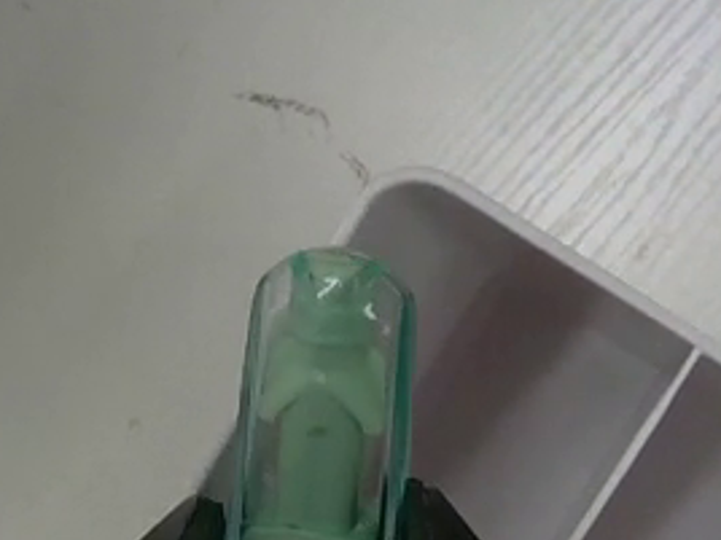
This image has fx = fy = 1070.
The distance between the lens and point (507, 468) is 26.4 centimeters.
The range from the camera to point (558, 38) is 27.8 centimeters.
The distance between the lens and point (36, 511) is 30.1 centimeters.
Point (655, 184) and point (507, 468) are 8.0 centimeters apart.
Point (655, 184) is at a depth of 26.7 centimeters.
